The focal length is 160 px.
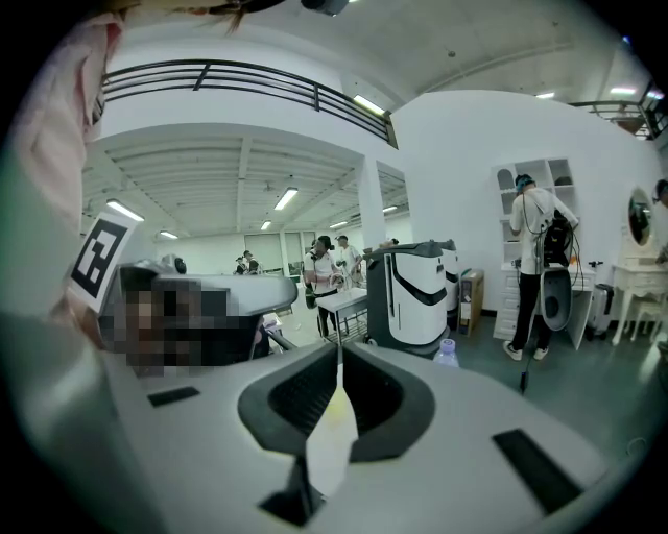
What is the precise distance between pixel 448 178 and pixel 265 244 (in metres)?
5.61

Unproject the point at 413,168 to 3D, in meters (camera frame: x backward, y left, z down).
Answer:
(-2.172, -1.171, -1.560)

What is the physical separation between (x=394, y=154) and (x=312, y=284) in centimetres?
245.6

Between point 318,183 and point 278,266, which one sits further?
point 278,266

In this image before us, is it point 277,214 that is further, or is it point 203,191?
point 277,214

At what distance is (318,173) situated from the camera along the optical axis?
103.24 inches

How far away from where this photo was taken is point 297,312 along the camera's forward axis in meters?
3.53

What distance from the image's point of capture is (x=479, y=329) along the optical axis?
1365mm

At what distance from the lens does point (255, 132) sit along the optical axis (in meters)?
1.16

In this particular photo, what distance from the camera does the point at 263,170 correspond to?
218.1 centimetres

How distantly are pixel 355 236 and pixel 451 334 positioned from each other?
16.144 ft

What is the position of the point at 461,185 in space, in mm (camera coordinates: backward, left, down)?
(-1624, -1576, -1045)

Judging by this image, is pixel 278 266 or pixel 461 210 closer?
pixel 461 210

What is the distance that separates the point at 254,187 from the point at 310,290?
7.489 ft

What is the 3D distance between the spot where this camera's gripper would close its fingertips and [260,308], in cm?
5.5

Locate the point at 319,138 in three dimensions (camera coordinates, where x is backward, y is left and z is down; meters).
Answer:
(-1.447, 0.236, -1.399)

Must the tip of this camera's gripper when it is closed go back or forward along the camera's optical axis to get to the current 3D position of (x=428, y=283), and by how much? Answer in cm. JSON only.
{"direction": "forward", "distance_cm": 99.4}

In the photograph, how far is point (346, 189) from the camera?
3369 millimetres

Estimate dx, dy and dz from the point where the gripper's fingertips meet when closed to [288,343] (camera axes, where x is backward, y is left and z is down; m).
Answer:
(-0.590, 0.249, 0.332)

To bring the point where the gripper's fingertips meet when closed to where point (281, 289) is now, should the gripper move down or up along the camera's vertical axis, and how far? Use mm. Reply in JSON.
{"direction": "up", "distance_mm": 34}

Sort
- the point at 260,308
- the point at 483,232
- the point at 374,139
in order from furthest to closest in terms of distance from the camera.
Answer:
the point at 374,139 > the point at 483,232 > the point at 260,308

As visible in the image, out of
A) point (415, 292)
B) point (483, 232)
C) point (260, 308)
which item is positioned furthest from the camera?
point (483, 232)

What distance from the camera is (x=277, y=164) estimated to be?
2.10 metres

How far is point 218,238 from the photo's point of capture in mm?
4545

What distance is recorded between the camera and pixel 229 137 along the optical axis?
1250 millimetres

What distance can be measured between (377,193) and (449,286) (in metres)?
1.43

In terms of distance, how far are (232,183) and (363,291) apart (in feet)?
9.19
